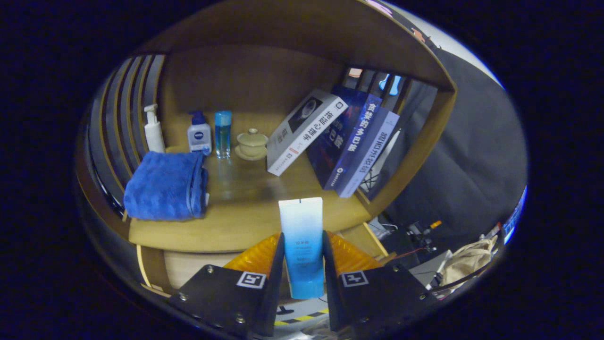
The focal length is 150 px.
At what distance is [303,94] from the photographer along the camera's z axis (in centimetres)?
40.1

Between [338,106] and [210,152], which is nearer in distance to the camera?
[338,106]

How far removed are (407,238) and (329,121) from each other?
995 mm

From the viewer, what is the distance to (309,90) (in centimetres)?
39.9

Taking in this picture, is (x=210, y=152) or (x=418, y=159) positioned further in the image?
(x=210, y=152)

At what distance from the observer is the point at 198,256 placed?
243mm

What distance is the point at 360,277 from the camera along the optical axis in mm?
60

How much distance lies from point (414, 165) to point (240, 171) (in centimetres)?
38.2

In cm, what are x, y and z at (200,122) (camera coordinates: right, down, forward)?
(-24.9, -14.7, 28.3)

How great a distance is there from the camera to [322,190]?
1.232ft

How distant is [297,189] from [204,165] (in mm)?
246

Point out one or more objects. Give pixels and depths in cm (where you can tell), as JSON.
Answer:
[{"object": "blue cap", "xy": [198, 118], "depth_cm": 27.5}, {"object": "saucer", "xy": [255, 157], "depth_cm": 38.6}, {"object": "folded blue towel", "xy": [165, 186]}, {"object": "white pump bottle", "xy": [154, 130]}, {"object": "wooden counter", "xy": [236, 222], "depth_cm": 24.2}, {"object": "clear blue bottle", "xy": [222, 133]}]

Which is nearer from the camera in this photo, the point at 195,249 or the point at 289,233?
the point at 289,233

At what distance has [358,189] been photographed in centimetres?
38.7

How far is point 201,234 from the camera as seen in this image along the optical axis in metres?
0.195

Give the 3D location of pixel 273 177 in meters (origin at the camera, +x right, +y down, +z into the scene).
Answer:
(-0.078, 0.004, 0.367)

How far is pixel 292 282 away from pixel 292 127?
35.1 cm

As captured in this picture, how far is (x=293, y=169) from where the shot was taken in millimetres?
416
